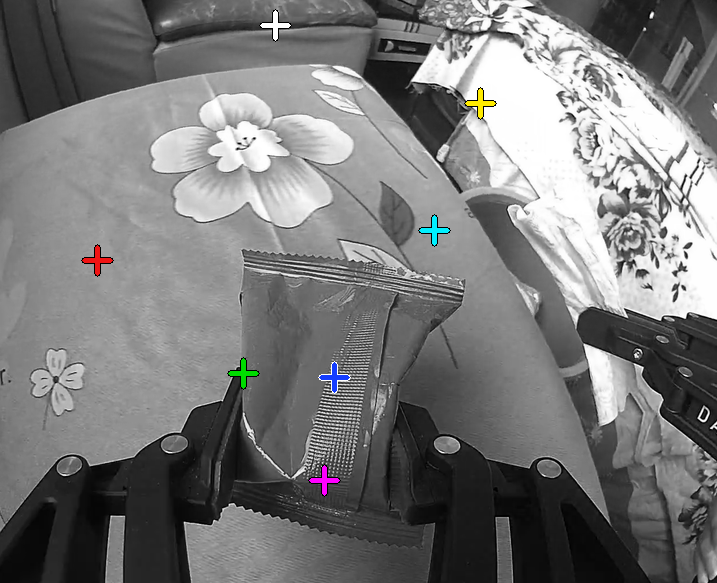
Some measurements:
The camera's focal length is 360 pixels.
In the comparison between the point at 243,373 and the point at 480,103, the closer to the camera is the point at 243,373.
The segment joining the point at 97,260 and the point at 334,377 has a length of 19 centimetres.
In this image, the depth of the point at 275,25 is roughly 72 centimetres.
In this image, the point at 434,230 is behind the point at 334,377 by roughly 17 centimetres.
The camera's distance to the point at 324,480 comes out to 8 centimetres.
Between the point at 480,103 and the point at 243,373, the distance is 67 centimetres.
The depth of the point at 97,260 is 19 centimetres.
